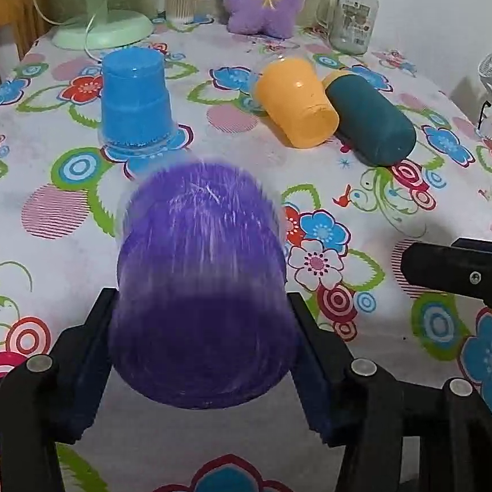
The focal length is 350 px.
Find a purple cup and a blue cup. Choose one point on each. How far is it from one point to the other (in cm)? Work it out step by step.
Purple cup: pixel (203, 292), depth ≈ 8.3 cm
Blue cup: pixel (134, 107), depth ≈ 28.1 cm
Gap across the image ≈ 11.6 cm
Depth gap = 28.1 - 8.3 = 19.8 cm
Total distance = sqrt(gap across the image^2 + depth gap^2) = sqrt(11.6^2 + 19.8^2) = 22.9 cm
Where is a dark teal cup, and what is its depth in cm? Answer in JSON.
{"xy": [371, 120], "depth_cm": 29.7}
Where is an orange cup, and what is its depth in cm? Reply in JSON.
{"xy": [300, 105], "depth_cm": 29.6}
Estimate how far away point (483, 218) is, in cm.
27.5
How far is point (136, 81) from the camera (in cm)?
26.8
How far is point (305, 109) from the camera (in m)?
0.29
